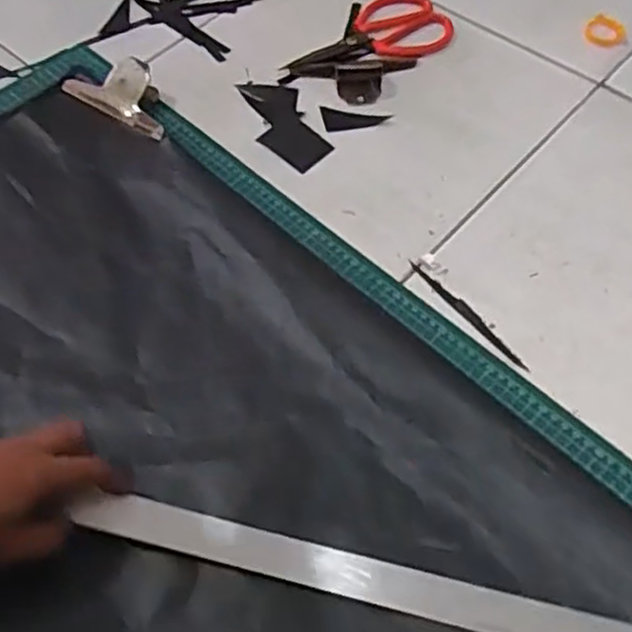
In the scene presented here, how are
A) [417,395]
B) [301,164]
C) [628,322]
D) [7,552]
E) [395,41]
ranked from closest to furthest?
[7,552] < [417,395] < [628,322] < [301,164] < [395,41]

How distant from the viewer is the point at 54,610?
20.11 inches

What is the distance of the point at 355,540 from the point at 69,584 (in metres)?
0.203

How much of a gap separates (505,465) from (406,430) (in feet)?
0.249

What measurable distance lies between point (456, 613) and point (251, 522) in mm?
151

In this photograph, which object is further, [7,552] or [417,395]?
[417,395]

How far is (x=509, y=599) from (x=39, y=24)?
2.596ft

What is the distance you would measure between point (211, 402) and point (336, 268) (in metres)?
0.176

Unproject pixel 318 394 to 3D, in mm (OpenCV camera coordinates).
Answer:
(1, 62, 595)

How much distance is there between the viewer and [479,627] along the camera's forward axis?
526mm

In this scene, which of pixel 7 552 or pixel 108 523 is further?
pixel 108 523

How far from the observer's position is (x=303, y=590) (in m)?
0.530

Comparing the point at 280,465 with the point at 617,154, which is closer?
the point at 280,465

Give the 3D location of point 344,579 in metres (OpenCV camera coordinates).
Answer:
(0.018, 0.181, 0.532)

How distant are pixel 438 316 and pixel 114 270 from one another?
0.959ft

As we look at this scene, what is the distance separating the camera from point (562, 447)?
603 mm

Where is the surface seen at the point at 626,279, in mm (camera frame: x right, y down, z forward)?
(273, -34, 684)

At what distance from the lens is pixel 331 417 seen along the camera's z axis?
584 mm

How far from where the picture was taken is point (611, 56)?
84.7cm

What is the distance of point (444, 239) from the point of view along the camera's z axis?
0.706 meters

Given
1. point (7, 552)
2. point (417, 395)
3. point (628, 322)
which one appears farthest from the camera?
point (628, 322)

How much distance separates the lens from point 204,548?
53.6cm

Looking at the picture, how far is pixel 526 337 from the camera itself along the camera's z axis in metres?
0.659
